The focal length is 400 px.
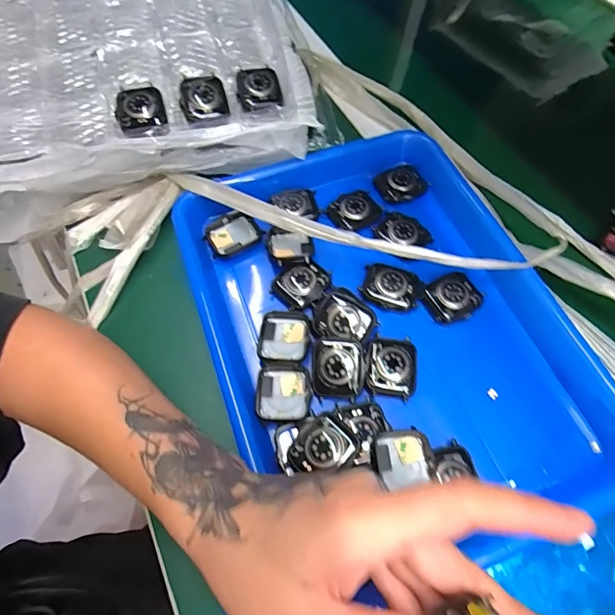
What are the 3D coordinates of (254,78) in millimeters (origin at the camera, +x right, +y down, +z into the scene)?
(-45, -197, 340)

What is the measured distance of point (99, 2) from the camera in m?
0.378

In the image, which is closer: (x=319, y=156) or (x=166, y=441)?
(x=166, y=441)

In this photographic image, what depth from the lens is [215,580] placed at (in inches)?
6.59

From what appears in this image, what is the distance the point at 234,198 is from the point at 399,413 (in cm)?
21.0

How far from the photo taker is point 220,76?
0.336 m

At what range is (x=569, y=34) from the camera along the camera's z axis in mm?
615

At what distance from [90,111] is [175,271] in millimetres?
145

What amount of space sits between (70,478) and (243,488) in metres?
0.733

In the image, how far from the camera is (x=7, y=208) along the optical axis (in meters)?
0.331

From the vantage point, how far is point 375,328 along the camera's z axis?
0.997 feet

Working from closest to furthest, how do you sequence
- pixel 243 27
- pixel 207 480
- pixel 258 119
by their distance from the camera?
1. pixel 207 480
2. pixel 258 119
3. pixel 243 27

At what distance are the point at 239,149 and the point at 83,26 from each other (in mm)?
188

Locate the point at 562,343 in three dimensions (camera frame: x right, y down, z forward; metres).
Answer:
(0.186, 0.026, 0.290)

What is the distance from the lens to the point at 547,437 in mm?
275

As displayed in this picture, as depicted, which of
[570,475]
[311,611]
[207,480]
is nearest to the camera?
[311,611]

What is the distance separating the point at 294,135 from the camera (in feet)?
1.112

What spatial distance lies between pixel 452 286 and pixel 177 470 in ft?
0.779

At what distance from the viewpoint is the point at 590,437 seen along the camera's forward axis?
0.270m

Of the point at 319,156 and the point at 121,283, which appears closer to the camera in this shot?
the point at 121,283

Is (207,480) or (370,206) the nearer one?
(207,480)

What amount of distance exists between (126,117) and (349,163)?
194 mm

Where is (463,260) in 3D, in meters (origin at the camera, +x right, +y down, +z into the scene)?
(0.117, -0.035, 0.296)
